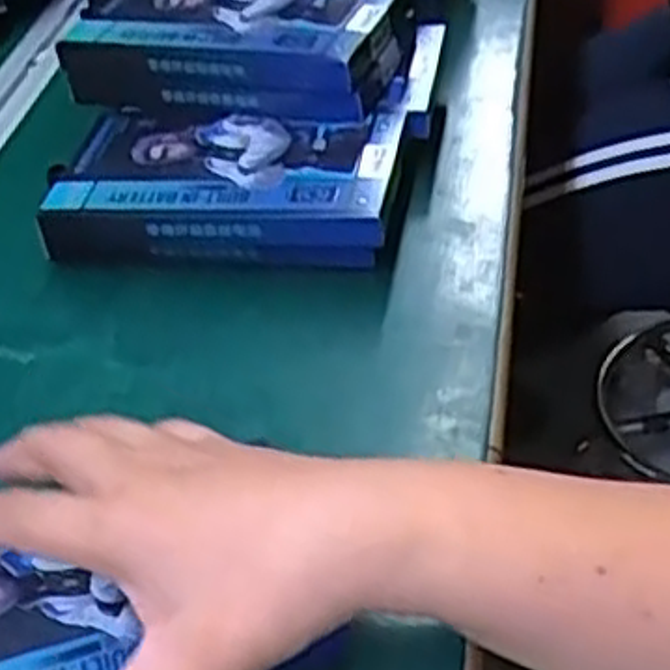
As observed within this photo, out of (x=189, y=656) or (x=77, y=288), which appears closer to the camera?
(x=189, y=656)

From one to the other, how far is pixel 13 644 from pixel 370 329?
0.688 feet

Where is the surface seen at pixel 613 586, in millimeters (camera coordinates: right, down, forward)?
(78, 71, 311)

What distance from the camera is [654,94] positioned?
987mm

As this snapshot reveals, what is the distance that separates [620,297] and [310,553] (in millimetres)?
786

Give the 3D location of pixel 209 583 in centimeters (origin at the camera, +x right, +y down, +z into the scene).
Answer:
(-3.6, 7.1, 31.6)

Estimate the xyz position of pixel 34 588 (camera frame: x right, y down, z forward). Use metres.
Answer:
(-0.103, 0.087, 0.375)

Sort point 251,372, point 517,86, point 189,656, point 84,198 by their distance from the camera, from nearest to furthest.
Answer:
1. point 189,656
2. point 251,372
3. point 84,198
4. point 517,86

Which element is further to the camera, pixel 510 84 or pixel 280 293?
pixel 510 84

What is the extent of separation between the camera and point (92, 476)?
0.357m

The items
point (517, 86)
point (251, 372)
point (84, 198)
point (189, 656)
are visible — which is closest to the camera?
point (189, 656)

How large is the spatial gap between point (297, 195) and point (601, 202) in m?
0.547

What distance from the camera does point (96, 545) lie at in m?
0.333

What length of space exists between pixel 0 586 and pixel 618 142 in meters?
0.745

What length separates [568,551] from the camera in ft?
1.030

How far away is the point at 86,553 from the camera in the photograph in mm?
335

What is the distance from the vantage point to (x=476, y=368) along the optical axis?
46.5 cm

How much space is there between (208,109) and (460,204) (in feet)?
0.454

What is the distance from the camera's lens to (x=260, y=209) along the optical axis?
1.679ft

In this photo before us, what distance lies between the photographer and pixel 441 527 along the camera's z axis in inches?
12.43

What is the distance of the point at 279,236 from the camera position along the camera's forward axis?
1.683ft

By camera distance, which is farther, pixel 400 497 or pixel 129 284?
pixel 129 284

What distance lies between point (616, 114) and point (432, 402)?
0.608m
